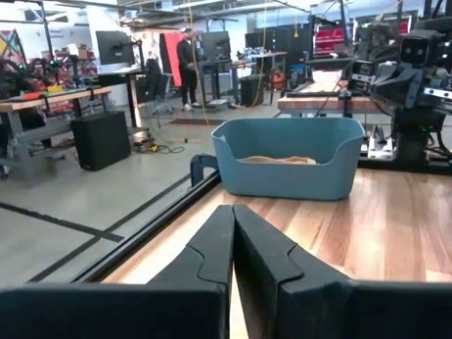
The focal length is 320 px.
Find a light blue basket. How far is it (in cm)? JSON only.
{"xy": [322, 138], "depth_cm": 68.0}
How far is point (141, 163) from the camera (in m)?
3.781
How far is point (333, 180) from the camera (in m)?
0.543
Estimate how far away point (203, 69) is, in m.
5.292
